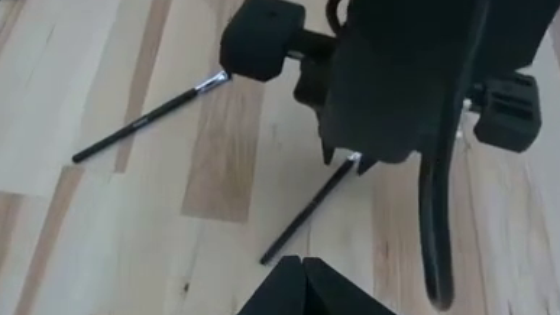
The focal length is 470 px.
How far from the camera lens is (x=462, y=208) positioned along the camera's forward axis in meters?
0.350

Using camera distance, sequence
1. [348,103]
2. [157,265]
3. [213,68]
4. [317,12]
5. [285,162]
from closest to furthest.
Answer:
[348,103]
[157,265]
[285,162]
[213,68]
[317,12]

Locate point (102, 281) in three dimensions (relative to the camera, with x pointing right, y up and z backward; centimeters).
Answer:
(-11.2, -7.8, -28.5)

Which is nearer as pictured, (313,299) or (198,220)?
(313,299)

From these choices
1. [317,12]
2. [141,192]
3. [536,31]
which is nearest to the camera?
[536,31]

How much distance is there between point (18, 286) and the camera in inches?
10.82

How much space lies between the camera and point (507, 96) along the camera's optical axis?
0.881 ft

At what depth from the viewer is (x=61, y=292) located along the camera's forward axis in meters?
0.277

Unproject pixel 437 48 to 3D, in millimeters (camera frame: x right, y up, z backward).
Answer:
(54, 37, -168)

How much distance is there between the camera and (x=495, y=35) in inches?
6.36

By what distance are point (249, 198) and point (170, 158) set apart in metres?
0.065

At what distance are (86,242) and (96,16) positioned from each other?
20.4cm

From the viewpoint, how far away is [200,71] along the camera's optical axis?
38.3 centimetres

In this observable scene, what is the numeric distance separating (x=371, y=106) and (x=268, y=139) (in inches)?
6.38

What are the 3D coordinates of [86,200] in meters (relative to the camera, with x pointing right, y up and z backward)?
(-0.132, -0.029, -0.312)

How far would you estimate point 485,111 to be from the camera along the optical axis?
0.264 m

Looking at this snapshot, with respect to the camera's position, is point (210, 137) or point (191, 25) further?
point (191, 25)

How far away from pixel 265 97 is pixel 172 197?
0.113m

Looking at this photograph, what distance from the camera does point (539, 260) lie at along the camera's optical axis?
336 mm

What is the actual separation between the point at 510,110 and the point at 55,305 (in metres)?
0.285

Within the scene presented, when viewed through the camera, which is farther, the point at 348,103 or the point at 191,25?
the point at 191,25

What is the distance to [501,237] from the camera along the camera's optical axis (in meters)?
0.342

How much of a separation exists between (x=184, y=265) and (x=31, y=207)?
111 millimetres
